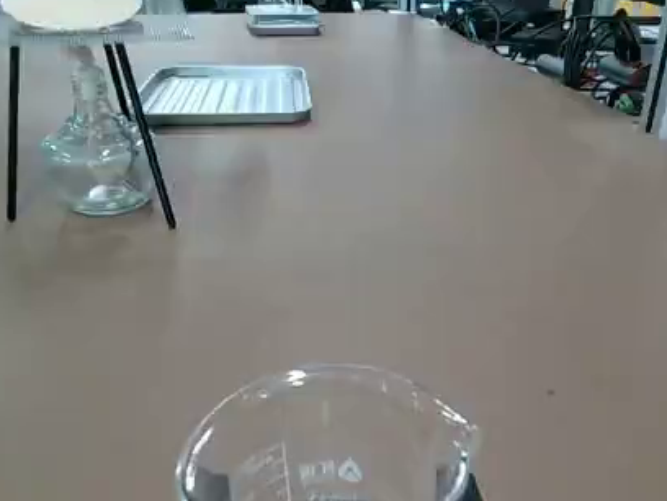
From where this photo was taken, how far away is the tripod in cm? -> The depth is 42.1 cm.
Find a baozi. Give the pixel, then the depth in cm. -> There isn't a baozi in this view.
